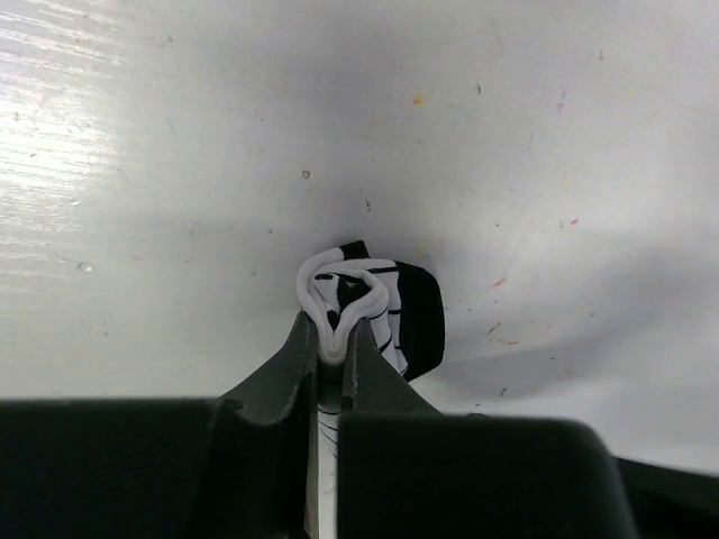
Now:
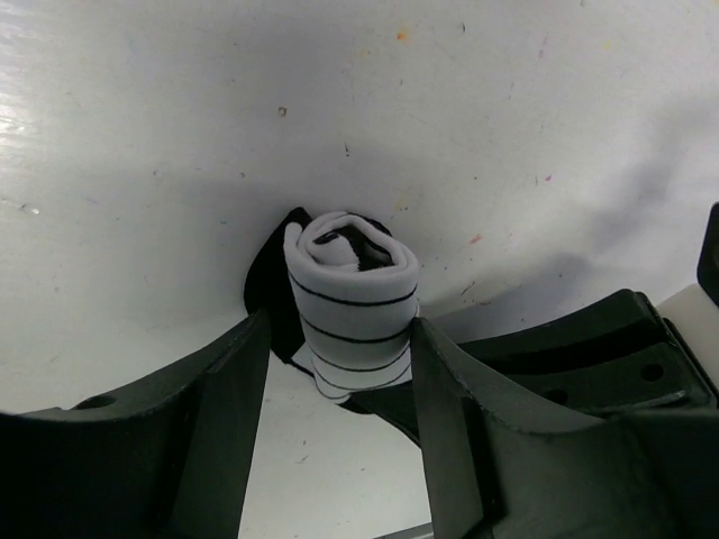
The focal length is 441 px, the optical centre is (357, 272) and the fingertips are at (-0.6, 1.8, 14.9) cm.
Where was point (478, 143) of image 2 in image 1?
[498, 192]
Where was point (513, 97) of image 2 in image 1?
[534, 148]
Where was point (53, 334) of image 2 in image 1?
[103, 371]
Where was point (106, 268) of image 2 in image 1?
[148, 316]
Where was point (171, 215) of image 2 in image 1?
[206, 268]
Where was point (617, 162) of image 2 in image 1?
[649, 202]
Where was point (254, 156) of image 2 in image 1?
[280, 214]
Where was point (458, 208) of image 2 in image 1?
[481, 253]
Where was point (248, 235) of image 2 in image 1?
[276, 284]
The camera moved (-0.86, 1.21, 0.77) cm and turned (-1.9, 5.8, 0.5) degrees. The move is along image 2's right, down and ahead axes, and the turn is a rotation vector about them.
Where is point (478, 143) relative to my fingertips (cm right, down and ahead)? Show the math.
Match in image 1: (498, 192)
Lens distortion: small
With the camera's turn undone = (498, 192) rotated by (1.9, -5.8, -0.5) degrees = (450, 178)
Disparity in y = 178 - 143 = 35 px
Pixels from centre = 178 - 272 = -94 px
Depth = (focal length * move down - pixels from centre * move ahead) / disparity = (441 * 1.21 - (-94) * 0.77) / 35 = (533.61 - (-72.38)) / 35 = 605.99 / 35 = 17.3 cm
Right of the camera = (x - centre x) * depth / focal length = (478 - 357) * 17.3 / 441 = 4.7 cm
Down from the camera = (y - centre y) * depth / focal length = (143 - 272) * 17.3 / 441 = -5.1 cm
Offset = (right, down, depth) - fingertips = (4.7, -5.1, 17.3) - (-0.6, 1.8, 14.9) = (5.3, -6.9, 2.4) cm
Between the fingers? no
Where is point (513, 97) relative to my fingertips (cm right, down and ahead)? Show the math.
Match in image 1: (534, 148)
Lens distortion: small
With the camera's turn undone = (534, 148) rotated by (1.9, -5.8, -0.5) degrees = (484, 135)
Disparity in y = 135 - 97 = 38 px
Pixels from centre = 135 - 272 = -137 px
Depth = (focal length * move down - pixels from centre * move ahead) / disparity = (441 * 1.21 - (-137) * 0.77) / 38 = (533.61 - (-105.49)) / 38 = 639.1 / 38 = 16.8 cm
Right of the camera = (x - centre x) * depth / focal length = (513 - 357) * 16.8 / 441 = 5.9 cm
Down from the camera = (y - centre y) * depth / focal length = (97 - 272) * 16.8 / 441 = -6.7 cm
Offset = (right, down, depth) - fingertips = (5.9, -6.7, 16.8) - (-0.6, 1.8, 14.9) = (6.5, -8.5, 1.9) cm
Between the fingers? no
